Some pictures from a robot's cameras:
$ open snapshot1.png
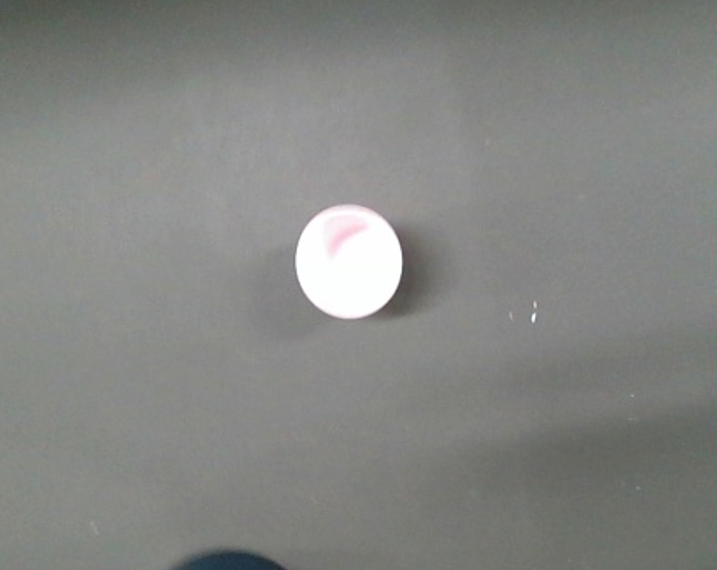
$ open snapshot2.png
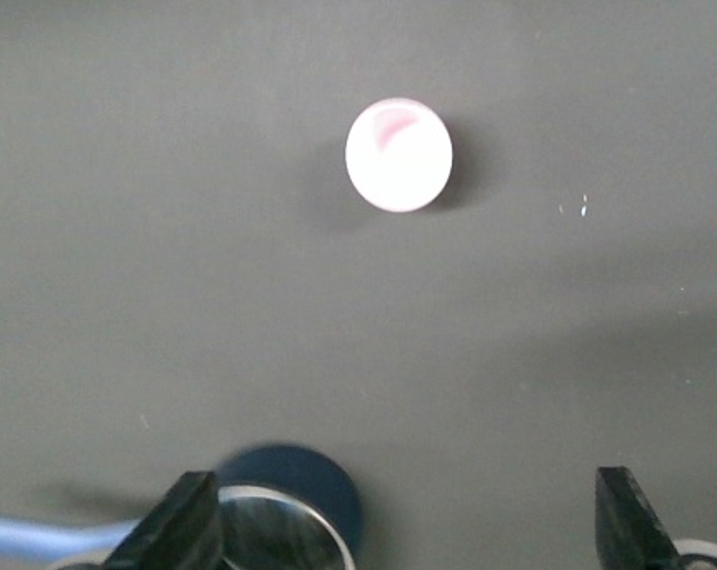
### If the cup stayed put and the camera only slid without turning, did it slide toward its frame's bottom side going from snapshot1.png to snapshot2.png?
yes

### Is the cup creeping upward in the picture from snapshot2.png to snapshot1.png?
no

